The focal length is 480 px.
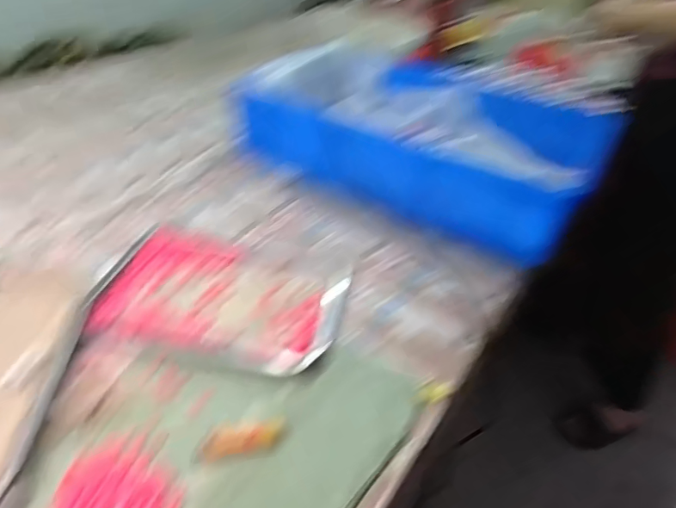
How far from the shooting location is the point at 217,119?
3.571 ft

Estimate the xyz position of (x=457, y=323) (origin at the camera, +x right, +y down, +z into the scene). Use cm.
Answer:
(15.9, 9.2, 64.2)

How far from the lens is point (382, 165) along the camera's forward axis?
0.80 metres

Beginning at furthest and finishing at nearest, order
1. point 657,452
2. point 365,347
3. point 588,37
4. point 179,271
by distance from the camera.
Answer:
point 588,37 > point 657,452 > point 179,271 > point 365,347

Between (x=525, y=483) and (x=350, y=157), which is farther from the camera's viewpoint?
(x=525, y=483)

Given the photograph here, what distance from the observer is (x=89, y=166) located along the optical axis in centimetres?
88.2

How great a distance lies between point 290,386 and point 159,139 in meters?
0.67

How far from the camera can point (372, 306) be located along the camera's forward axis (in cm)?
68.7

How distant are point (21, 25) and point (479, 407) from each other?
7.241 feet

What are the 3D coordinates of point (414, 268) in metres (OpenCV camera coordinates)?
(0.114, 0.021, 0.720)

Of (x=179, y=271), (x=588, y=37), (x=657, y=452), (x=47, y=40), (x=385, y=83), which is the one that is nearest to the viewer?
(x=179, y=271)

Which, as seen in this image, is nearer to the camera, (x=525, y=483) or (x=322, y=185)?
(x=322, y=185)

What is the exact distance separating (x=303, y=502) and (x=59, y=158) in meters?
0.77

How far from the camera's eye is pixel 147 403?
20.50 inches

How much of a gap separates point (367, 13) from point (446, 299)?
1712mm

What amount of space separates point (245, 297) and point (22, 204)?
435 millimetres

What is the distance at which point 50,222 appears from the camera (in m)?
0.74

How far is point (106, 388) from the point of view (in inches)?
20.80

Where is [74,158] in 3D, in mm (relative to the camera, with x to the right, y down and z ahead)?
(-489, -176, 893)

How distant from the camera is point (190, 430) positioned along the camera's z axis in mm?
495

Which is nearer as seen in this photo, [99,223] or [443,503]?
[99,223]

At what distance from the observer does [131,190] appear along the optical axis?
86.1 cm

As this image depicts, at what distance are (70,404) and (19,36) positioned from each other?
205.1cm
